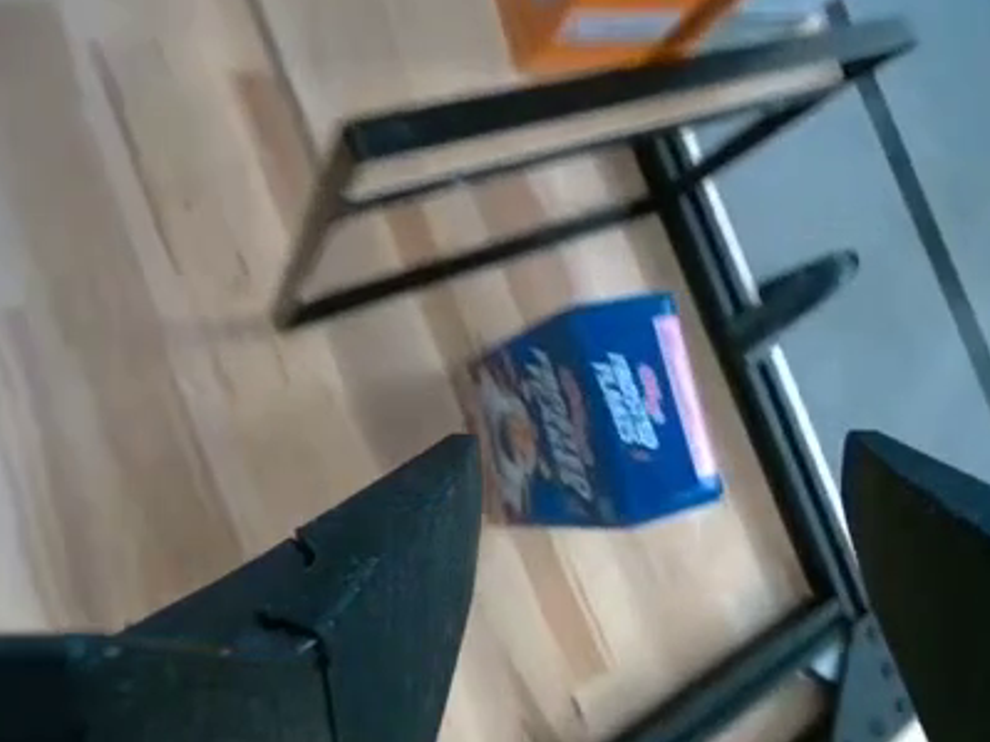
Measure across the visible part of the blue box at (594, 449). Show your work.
Physical span ≈ 7.0 cm
Opposite edges: (559, 315), (614, 524)
Span in the image = √((614 − 559)² + (524 − 315)²) = 216 px
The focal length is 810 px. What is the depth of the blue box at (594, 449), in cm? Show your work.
Depth = focal length × physical span / span in the image = 810 × 7.0 / 216 = 26.2 cm
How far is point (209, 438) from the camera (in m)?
0.314
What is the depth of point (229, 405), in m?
0.320
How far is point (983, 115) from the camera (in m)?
2.044
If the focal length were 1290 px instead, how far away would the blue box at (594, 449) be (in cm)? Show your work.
Depth = focal length × physical span / span in the image = 1290 × 7.0 / 216 = 41.8 cm
